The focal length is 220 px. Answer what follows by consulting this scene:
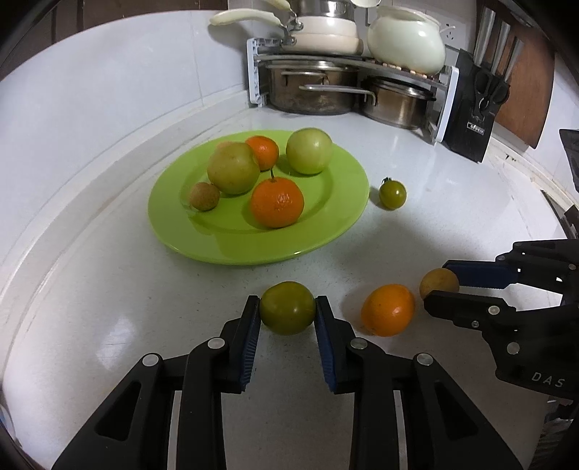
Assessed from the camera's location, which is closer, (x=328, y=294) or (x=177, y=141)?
(x=328, y=294)

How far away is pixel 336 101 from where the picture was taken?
364mm

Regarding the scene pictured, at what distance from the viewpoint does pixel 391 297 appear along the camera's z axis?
114 mm

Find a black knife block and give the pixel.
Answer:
(464, 126)

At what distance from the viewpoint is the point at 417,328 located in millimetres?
127

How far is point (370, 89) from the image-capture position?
34.9 centimetres

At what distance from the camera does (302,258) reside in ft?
0.548

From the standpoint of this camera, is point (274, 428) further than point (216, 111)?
No

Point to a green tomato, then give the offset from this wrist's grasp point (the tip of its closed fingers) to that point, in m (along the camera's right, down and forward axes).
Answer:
[288, 306], offset (0.001, -0.006, -0.027)

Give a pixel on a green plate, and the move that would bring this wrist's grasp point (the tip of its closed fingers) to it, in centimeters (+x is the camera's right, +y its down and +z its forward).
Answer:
[326,235], offset (2.8, -4.2, 2.7)

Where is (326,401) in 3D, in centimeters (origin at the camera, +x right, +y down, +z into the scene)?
(2.3, 8.8, 10.3)

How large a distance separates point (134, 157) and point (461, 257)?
16.13 inches

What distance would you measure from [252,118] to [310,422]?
0.457 meters

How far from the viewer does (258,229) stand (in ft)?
0.585

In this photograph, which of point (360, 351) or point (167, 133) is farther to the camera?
point (167, 133)

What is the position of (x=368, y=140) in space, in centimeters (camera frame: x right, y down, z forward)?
(13.1, -17.1, 31.5)

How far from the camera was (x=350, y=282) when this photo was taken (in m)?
0.153

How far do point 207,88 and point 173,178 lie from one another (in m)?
0.241

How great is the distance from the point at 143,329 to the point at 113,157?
23.5cm

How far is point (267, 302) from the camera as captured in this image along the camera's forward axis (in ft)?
0.353
